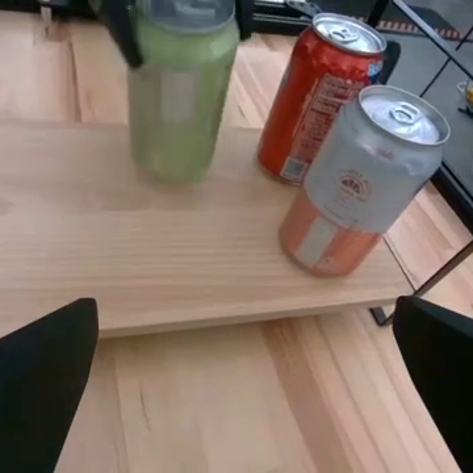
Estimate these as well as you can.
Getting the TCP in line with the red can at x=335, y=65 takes 3 inches right and 3 inches up.
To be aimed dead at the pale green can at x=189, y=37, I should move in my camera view up.
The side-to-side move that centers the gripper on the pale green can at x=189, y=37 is 1 inch left.
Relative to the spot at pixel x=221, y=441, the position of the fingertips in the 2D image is higher.
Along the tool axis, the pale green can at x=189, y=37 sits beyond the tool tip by 6 inches.
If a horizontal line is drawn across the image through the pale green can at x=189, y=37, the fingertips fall below it.
